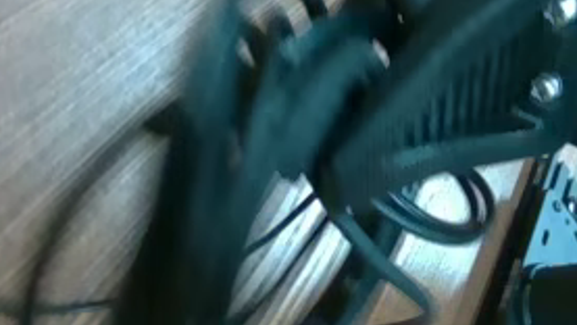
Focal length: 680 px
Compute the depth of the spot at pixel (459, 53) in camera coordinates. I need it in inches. 4.9in
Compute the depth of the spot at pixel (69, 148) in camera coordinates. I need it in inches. 12.3in
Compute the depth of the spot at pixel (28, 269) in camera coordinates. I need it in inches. 11.5in
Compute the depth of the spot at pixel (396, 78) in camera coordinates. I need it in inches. 4.9in
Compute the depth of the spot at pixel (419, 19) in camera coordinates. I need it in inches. 5.1in
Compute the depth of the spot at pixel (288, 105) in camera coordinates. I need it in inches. 4.9in
